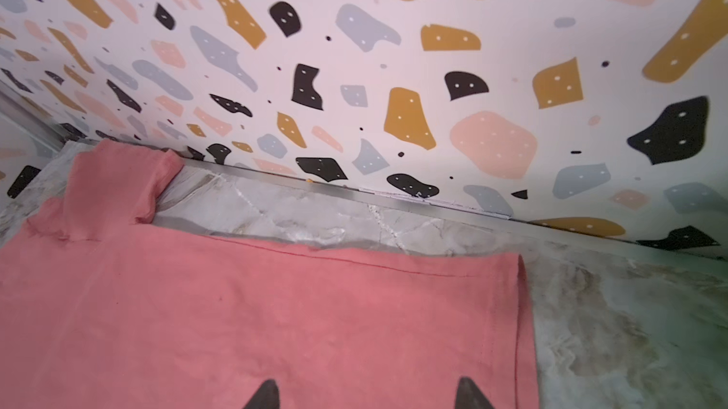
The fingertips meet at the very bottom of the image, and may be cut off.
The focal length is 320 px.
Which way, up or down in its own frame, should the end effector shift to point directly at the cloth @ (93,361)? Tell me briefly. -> Go down.
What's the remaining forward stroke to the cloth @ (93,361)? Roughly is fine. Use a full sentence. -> The approach-axis offset between the TCP and the cloth @ (93,361) is 0.14 m.
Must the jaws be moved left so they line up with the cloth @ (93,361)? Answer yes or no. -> yes
